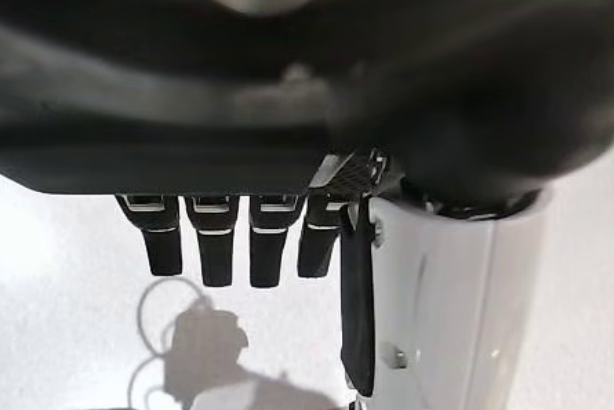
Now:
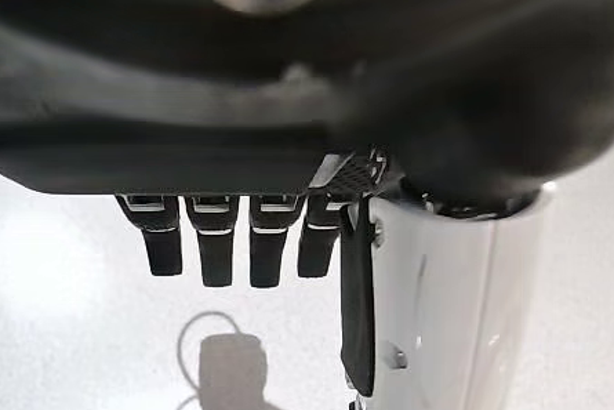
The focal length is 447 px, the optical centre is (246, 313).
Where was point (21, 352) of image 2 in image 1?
out of view
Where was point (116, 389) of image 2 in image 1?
[96, 352]
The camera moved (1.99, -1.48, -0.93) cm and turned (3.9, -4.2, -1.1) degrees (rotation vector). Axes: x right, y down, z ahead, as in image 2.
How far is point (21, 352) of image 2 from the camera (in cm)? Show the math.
Same point in image 1: out of view, so can't triangulate
Depth by eye ~ 55.4 cm
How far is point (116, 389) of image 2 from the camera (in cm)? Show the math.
Same point in image 1: (96, 352)
Lens distortion: small
Without the rotation = (96, 352) rotated by (-3.9, 4.2, 1.1) degrees = (130, 379)
Parallax in x = 130 - 116 = 14 px
Pixels from centre = 130 - 246 = -116 px
Depth = (focal length * move right - pixels from centre * move ahead) / parallax = (447 * 1.99 - (-116) * (-0.93)) / 14 = (889.53 - 107.88) / 14 = 781.65 / 14 = 55.8 cm
